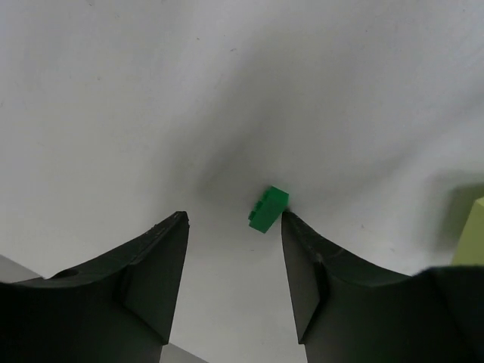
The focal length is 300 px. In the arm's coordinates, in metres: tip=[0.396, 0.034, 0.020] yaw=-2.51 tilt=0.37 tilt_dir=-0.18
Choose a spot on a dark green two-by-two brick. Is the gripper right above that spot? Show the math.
Dark green two-by-two brick: at (273, 203)
Spot straight below the gripper: (235, 211)
Offset right in the image ~ 0.020 m
Offset up in the image ~ 0.012 m
Image right, in the arm's axes = (cos(yaw), sin(yaw)) = (cos(-2.51), sin(-2.51)) = (-0.807, -0.590)
Image up, in the arm's axes = (-sin(yaw), cos(yaw)) = (0.590, -0.807)
Move = offset right * image right + offset up * image up = 0.020 * (-0.807, -0.590) + 0.012 * (0.590, -0.807) = (-0.009, -0.021) m
Target = tip + move = (0.396, 0.034) + (-0.009, -0.021) = (0.387, 0.013) m
Distance to move = sqrt((-0.009)**2 + (-0.021)**2) = 0.023 m
Lined up (within 0.02 m)? 0.023 >= 0.02, so no
